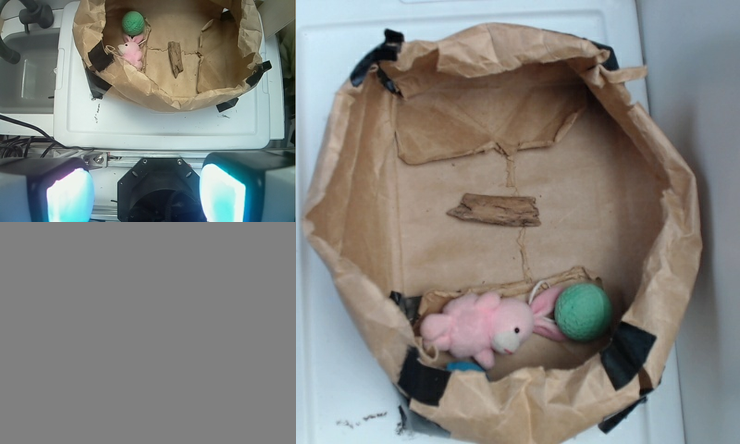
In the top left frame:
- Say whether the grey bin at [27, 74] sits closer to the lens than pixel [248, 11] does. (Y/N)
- N
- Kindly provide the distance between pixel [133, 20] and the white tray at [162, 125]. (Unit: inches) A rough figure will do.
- roughly 7 inches
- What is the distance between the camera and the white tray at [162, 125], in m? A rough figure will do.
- roughly 0.28 metres
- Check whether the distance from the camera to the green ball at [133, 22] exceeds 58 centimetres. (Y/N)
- N
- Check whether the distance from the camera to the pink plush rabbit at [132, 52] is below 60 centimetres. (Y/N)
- Y
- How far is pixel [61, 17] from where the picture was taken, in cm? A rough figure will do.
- roughly 30 centimetres
